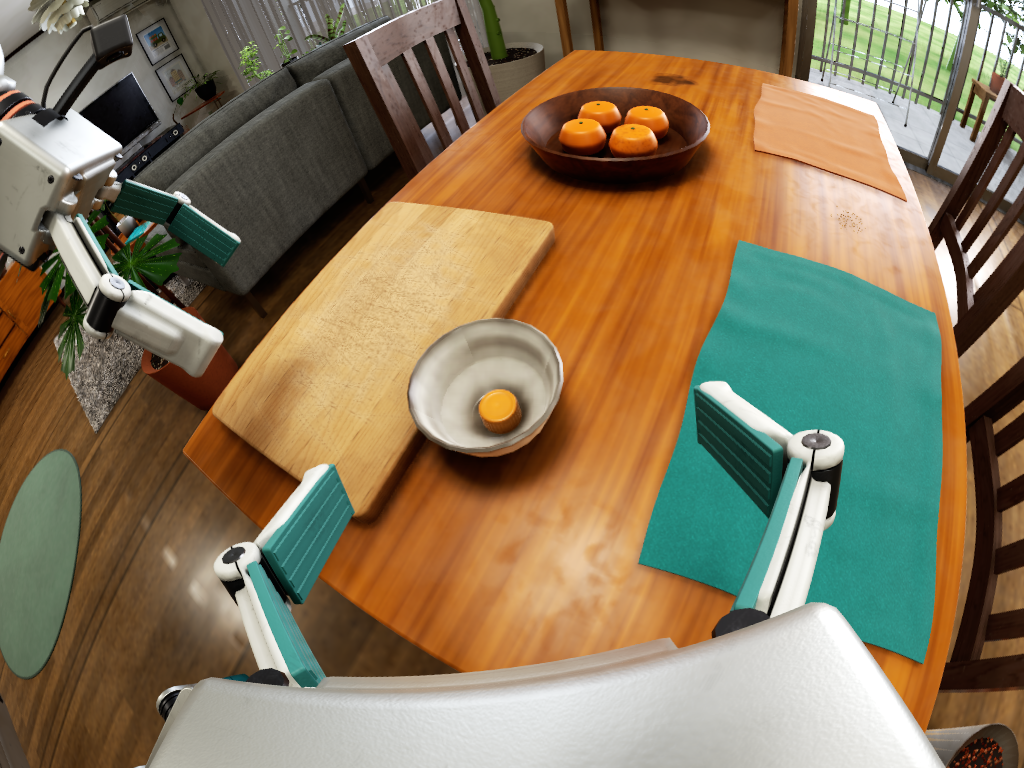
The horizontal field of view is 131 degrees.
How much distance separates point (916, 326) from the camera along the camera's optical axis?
33.0cm

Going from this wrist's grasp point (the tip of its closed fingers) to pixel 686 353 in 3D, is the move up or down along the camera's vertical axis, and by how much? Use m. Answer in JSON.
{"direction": "up", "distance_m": 0.054}

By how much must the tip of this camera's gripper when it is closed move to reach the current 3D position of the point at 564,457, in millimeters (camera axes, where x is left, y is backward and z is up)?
(-39, -170, -29)

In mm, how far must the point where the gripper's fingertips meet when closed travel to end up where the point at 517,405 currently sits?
173

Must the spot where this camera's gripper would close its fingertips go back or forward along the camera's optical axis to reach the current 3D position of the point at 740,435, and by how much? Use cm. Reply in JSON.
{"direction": "back", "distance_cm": 4.5}

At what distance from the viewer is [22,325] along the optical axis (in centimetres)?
223.8

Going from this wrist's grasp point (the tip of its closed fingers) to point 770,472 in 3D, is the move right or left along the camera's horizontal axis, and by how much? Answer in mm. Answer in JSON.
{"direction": "right", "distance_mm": 71}

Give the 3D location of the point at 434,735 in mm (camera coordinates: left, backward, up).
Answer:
(9, -39, -40)

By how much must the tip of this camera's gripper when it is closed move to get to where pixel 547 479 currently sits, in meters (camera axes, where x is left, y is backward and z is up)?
(-0.026, -0.162, -0.045)

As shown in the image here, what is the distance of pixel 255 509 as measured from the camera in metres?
0.36

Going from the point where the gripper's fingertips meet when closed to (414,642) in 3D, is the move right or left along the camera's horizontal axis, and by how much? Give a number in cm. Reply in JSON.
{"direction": "left", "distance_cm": 7.1}

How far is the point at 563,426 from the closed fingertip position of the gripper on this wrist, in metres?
0.19

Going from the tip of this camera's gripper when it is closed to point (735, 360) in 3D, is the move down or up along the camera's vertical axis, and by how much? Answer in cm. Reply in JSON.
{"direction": "up", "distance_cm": 4.8}

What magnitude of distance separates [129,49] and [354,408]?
0.33 meters

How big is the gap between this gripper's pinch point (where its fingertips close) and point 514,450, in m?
0.15

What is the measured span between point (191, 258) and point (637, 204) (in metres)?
1.78

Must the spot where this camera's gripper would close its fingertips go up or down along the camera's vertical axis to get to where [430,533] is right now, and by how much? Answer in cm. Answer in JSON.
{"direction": "down", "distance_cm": 8.6}

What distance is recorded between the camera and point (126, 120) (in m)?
2.65

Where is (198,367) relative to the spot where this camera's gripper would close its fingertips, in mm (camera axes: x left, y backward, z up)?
(155, -12, 35)

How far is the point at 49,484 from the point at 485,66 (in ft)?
9.20
